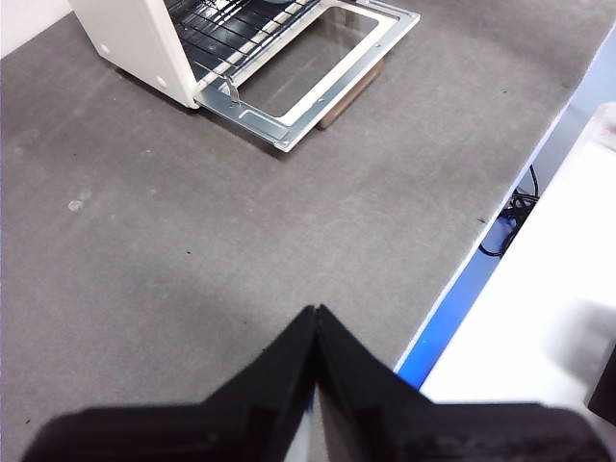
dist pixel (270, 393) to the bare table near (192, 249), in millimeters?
433 mm.
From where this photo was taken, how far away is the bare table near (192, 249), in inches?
19.5 in.
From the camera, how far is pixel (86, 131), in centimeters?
60.3 cm.
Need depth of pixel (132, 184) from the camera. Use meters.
0.550 m.
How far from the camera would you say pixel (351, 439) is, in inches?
2.9 in.
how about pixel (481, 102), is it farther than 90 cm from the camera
No.
